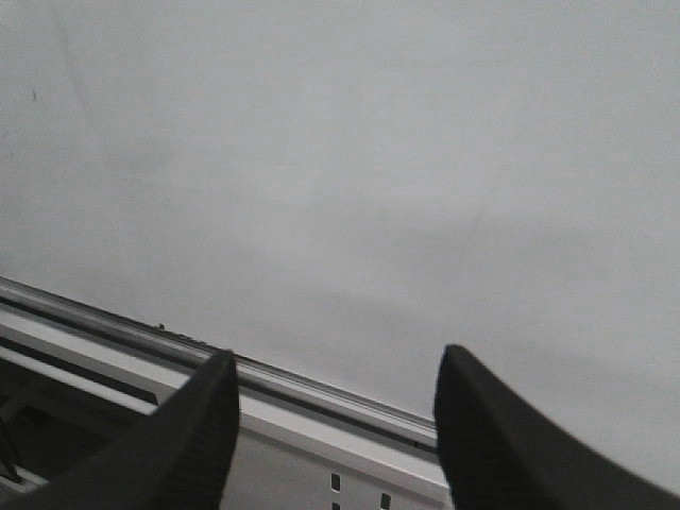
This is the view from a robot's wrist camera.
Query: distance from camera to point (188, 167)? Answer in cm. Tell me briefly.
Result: The range from the camera to point (188, 167) is 27.5cm.
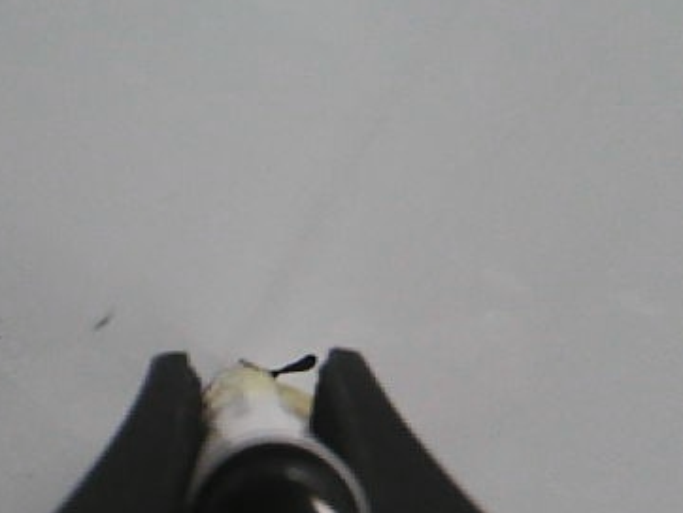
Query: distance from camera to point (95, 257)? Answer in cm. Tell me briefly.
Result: The range from the camera to point (95, 257) is 22.4cm.
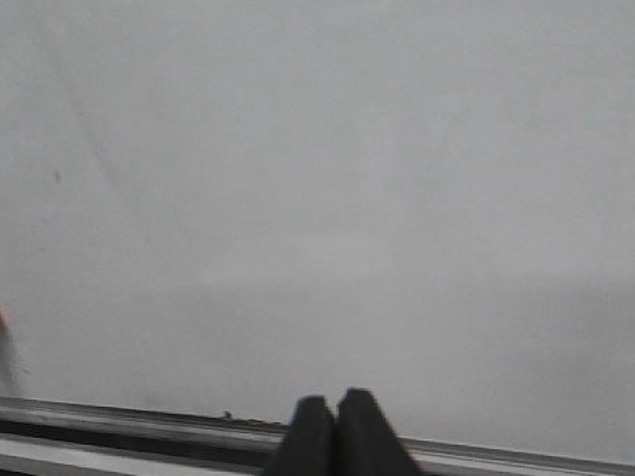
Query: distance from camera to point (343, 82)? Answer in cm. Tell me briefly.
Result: The range from the camera to point (343, 82) is 26.8cm.
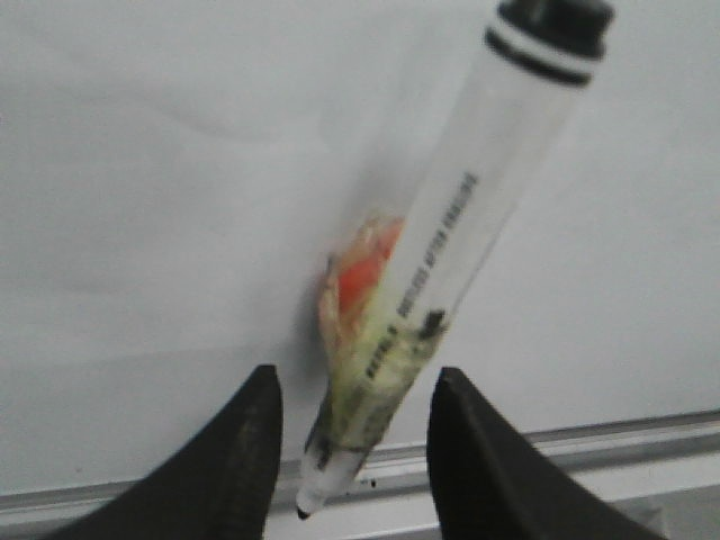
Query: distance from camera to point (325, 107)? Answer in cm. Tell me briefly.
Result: The range from the camera to point (325, 107) is 9.5cm.
